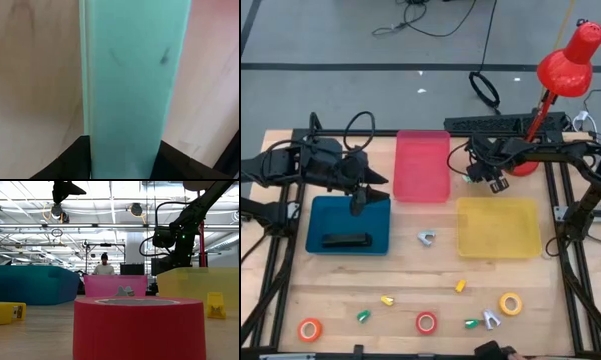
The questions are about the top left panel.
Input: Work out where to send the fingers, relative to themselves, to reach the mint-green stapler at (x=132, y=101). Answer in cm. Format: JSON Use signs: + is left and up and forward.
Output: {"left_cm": -0.1, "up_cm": 3.6, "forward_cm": -3.7}
